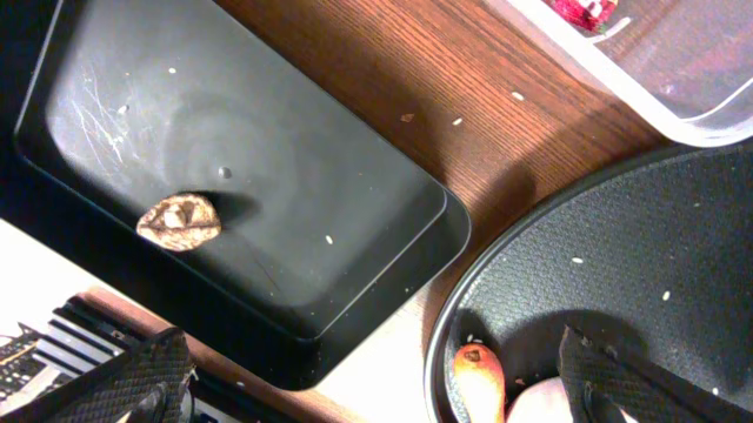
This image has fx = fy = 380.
Prompt: Is the shallow black tray at x=168, y=100 found on the right side of the jaws from the camera's view? (yes/no)
Response: no

Prompt: From the fingertips, how far forward (along the gripper axis) is the shallow black tray at x=168, y=100? Use a full sentence.
Response: In the gripper's forward direction, the gap from the tips to the shallow black tray at x=168, y=100 measures 16.4 centimeters.

